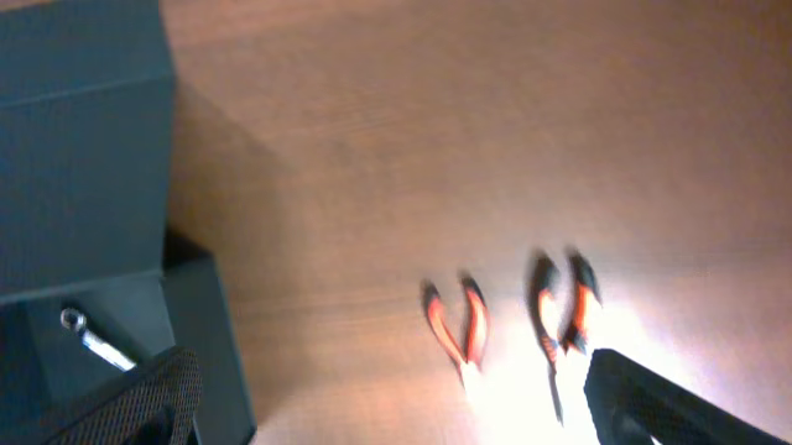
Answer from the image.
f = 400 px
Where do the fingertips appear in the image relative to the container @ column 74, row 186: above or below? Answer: below
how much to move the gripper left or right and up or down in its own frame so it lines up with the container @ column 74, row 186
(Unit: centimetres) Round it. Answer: 26 to the left and 4 down
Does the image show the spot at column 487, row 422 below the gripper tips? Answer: yes
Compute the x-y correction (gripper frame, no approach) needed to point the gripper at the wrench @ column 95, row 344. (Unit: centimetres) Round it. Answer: 28 to the left and 19 down
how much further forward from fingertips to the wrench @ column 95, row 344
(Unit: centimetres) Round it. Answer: 22
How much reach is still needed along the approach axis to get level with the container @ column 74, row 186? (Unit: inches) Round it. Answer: 9
